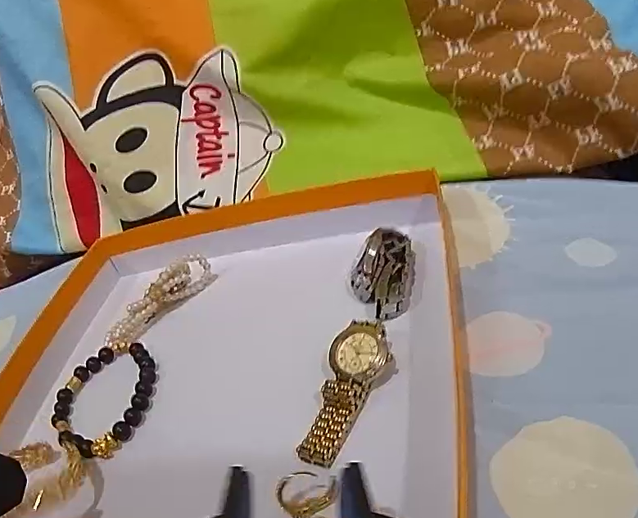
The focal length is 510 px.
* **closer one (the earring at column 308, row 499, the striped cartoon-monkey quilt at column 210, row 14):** the earring
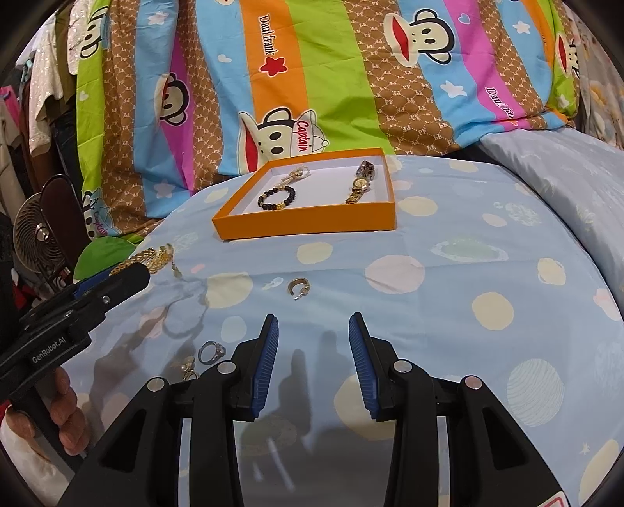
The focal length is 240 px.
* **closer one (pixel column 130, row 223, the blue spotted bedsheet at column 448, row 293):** the blue spotted bedsheet at column 448, row 293
